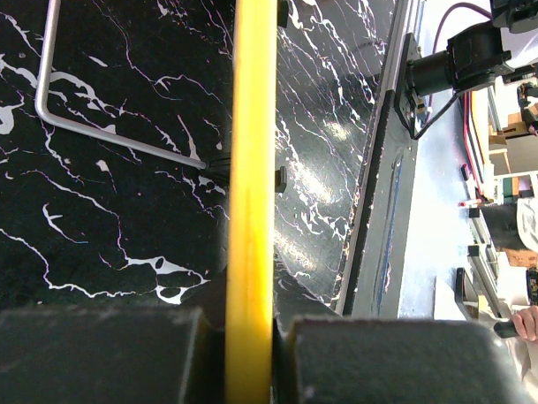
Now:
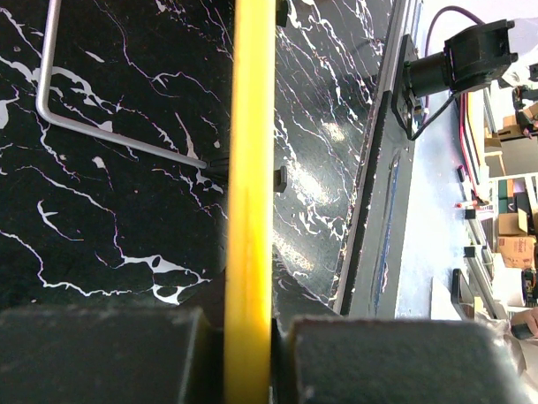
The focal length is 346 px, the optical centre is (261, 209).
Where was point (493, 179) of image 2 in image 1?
[498, 177]
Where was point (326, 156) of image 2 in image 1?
[328, 156]
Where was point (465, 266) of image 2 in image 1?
[468, 265]
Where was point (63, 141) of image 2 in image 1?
[67, 145]
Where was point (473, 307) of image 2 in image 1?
[478, 306]
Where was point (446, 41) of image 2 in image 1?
[449, 40]
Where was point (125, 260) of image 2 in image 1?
[129, 262]
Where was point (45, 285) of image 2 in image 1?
[51, 286]
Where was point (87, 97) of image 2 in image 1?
[91, 101]
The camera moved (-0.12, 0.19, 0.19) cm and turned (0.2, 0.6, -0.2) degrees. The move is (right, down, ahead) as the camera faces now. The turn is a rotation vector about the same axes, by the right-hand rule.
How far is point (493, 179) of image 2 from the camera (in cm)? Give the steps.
Same point in image 1: (498, 177)
Lens distortion: small
Corrected for the turn = (498, 177) rotated by (-0.2, -0.6, 0.2) degrees = (493, 179)
Shift in x = 493 - 493 = 0 px, too small to triangulate
Depth by eye ≈ 400.1 cm
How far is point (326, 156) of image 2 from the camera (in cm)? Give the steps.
Same point in image 1: (328, 156)
Lens distortion: small
Corrected for the turn = (328, 156) rotated by (-0.2, -0.6, 0.2) degrees = (324, 158)
Shift in x = 324 - 326 = -2 px, too small to triangulate
Depth by eye ≈ 37.6 cm
